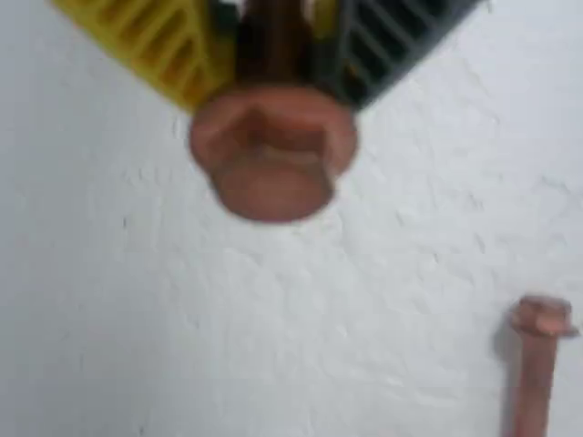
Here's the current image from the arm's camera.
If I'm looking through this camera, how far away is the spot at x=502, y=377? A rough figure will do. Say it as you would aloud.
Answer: twenty-six centimetres
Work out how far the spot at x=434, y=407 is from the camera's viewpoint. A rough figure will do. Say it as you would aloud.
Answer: twenty-six centimetres
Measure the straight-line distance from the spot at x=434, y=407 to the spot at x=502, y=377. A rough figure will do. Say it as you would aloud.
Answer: five centimetres
